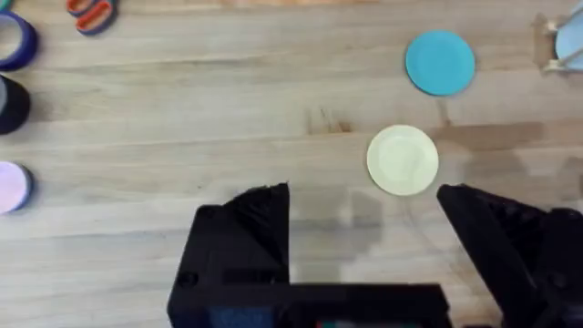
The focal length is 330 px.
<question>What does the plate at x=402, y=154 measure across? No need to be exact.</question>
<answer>About 12 centimeters.</answer>
